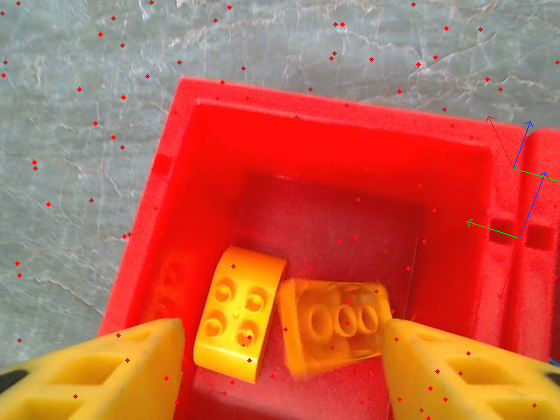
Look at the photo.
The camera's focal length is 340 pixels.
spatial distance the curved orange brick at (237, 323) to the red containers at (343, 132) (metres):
0.098
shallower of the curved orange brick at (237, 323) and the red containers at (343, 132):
red containers
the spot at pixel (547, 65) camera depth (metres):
0.188
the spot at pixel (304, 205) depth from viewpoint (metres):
0.186
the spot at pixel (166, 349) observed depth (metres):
0.080
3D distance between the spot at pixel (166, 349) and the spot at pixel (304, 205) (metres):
0.118
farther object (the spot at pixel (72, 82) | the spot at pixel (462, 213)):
spot at pixel (72, 82)
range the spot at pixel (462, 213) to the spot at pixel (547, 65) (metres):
0.134
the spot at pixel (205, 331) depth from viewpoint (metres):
0.157
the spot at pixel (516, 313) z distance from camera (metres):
0.094
